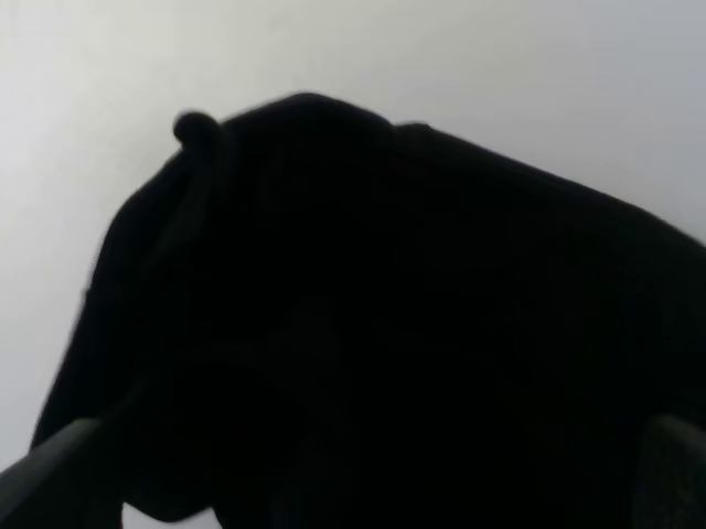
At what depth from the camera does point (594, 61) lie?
0.224 metres

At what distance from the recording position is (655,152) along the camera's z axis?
217 mm

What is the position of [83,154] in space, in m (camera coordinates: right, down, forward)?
(-0.111, -0.048, 0.278)

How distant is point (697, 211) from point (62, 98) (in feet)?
0.814

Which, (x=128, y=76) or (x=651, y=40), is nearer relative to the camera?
(x=651, y=40)

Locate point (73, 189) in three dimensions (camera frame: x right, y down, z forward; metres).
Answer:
(-0.115, -0.034, 0.279)

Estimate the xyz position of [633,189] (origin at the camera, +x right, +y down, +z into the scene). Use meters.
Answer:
(0.092, -0.026, 0.218)

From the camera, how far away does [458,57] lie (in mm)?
237

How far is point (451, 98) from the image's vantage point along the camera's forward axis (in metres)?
0.236

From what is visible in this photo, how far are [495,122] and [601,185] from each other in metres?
0.041

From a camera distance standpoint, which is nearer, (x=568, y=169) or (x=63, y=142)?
(x=568, y=169)

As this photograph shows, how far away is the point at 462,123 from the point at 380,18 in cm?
5.1

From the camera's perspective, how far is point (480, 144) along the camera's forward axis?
23.3cm

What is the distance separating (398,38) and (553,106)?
6.1cm

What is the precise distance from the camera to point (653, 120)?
0.218m

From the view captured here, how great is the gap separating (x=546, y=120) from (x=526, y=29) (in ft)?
0.109

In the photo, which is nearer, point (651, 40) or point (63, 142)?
point (651, 40)

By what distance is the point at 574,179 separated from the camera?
0.738ft

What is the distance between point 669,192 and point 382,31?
11.4 cm

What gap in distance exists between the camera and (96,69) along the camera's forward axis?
279mm

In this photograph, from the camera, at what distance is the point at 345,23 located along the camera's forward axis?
0.817 feet
